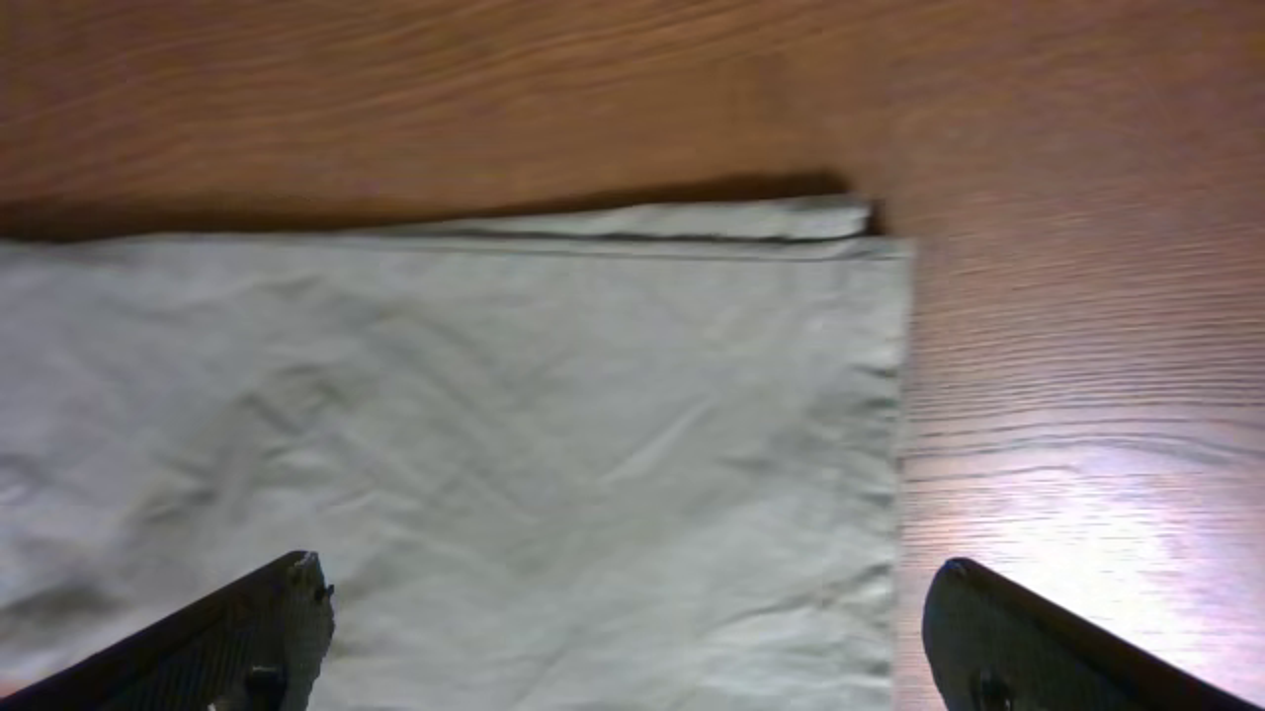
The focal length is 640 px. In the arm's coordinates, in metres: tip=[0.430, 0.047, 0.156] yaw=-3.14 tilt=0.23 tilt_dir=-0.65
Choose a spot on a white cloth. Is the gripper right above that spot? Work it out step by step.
White cloth: at (550, 415)
Spot straight below the gripper: (708, 322)
Error right in the image ≈ -0.066 m
Error up in the image ≈ -0.045 m
Image right, in the arm's axes = (cos(yaw), sin(yaw)) = (cos(-3.14), sin(-3.14)) = (-1.000, -0.002)
Image up, in the arm's axes = (-sin(yaw), cos(yaw)) = (0.002, -1.000)
Move = error right × image right + error up × image up = -0.066 × (-1.000, -0.002) + (-0.045) × (0.002, -1.000) = (0.066, 0.045) m
New position = tip + move = (0.430, 0.047) + (0.066, 0.045) = (0.496, 0.092) m
Length of the move = √(0.066² + 0.045²) = 0.080 m
Lined up (within 0.02 m)? 0.080 ≥ 0.02, so no
